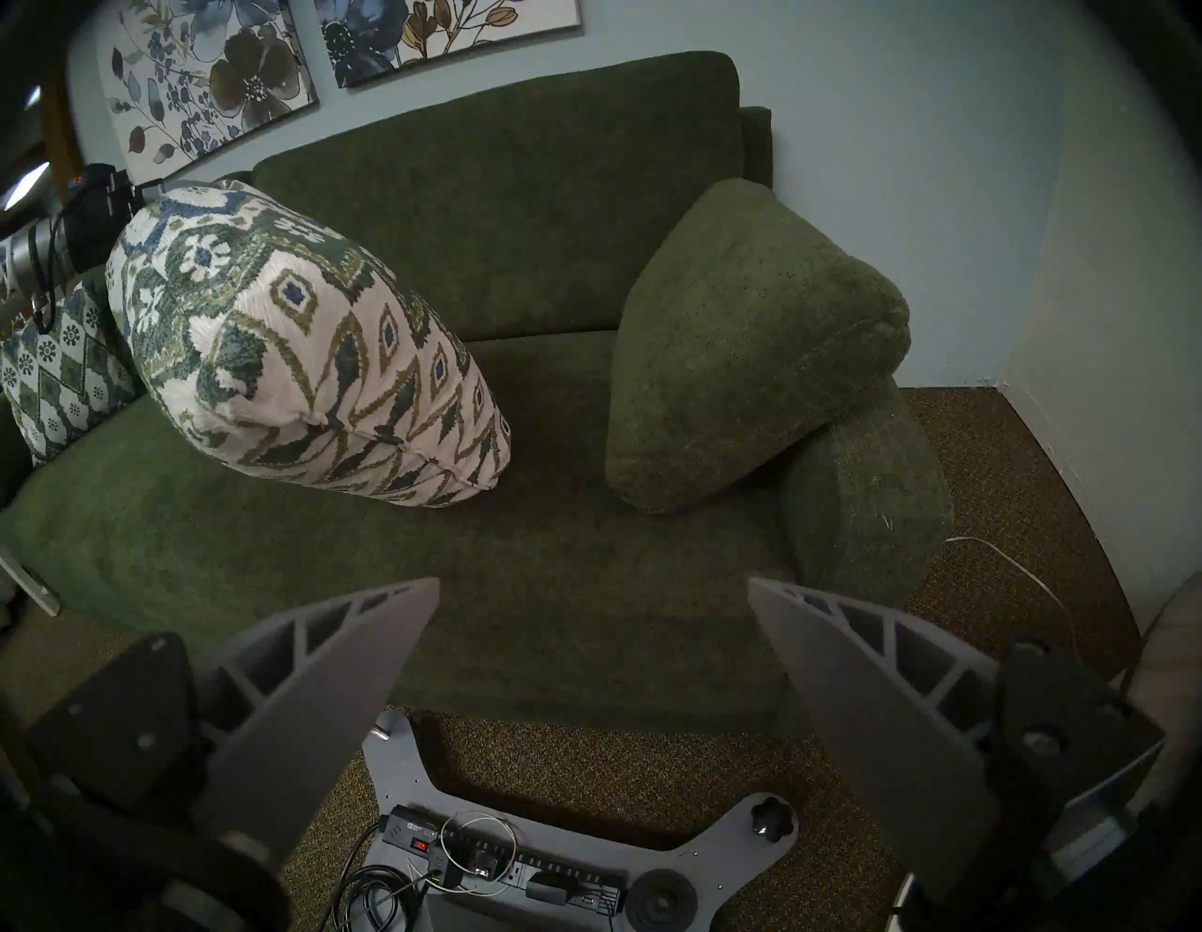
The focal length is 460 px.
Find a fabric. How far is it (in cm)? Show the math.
Position in the image: (523, 202)
Endpoints: (488, 90), (531, 334)
Span in the image = sqrt((531 - 488)^2 + (334 - 90)^2) = 248 px
Real span ≈ 44.0 cm
Distance = focal length * real span / span in the image = 460 * 44.0 / 248 = 81.6 cm
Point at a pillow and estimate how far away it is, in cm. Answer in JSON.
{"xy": [757, 331], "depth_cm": 33.7}
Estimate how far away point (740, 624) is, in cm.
41.9
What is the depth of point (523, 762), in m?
0.80
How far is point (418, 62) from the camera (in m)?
0.91
